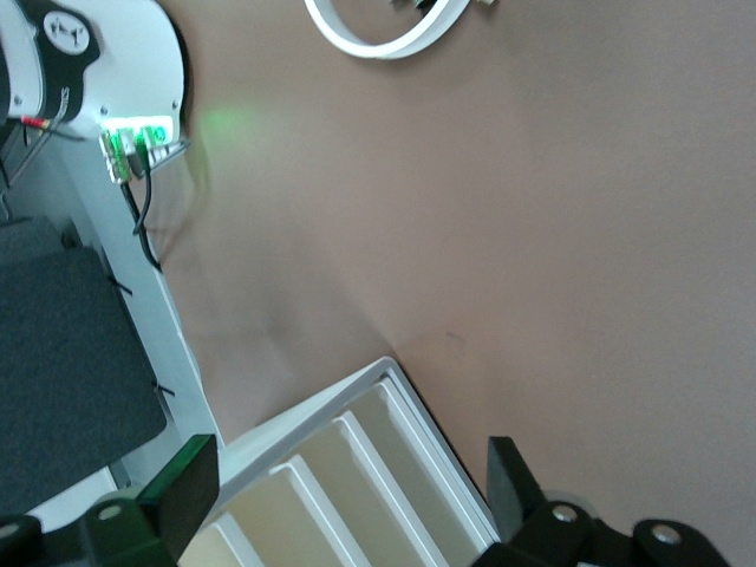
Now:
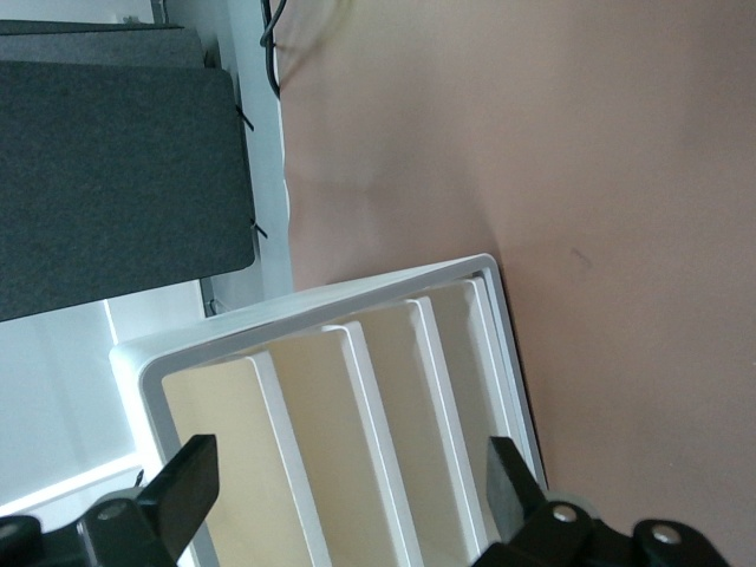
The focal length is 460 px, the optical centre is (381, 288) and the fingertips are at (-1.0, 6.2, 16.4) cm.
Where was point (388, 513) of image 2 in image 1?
out of view
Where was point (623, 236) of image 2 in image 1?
[478, 314]
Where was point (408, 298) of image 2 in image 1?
[333, 417]
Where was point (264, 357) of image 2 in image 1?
[226, 519]
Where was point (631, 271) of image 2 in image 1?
[493, 337]
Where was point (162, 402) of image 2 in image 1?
out of view
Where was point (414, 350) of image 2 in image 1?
[353, 460]
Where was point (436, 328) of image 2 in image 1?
[365, 434]
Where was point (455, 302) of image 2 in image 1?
[373, 406]
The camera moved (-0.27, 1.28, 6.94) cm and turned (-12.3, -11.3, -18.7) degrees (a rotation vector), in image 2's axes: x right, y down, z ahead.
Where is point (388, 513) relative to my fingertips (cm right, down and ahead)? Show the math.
Same point in image 1: out of view, so can't triangulate
Estimated depth ~ 33.9 cm
Right of the camera = (x - centre x) * depth / focal length = (388 - 381) * 33.9 / 460 = 0.5 cm
Down from the camera = (y - centre y) * depth / focal length = (513 - 288) * 33.9 / 460 = 16.6 cm
Offset = (right, down, depth) - fingertips = (0.5, 16.6, 33.9) - (-1.0, 6.2, 16.4) = (1.5, 10.4, 17.5) cm
Between the fingers? no
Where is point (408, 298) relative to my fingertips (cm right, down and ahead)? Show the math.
Same point in image 1: (333, 417)
Lens distortion: small, but the point shifts too little to triangulate reliably
Estimated depth ~ 35.7 cm
Right of the camera = (x - centre x) * depth / focal length = (408 - 381) * 35.7 / 460 = 2.1 cm
Down from the camera = (y - centre y) * depth / focal length = (298 - 288) * 35.7 / 460 = 0.8 cm
Offset = (right, down, depth) - fingertips = (2.1, 0.8, 35.7) - (-1.0, 6.2, 16.4) = (3.1, -5.4, 19.3) cm
Between the fingers? no
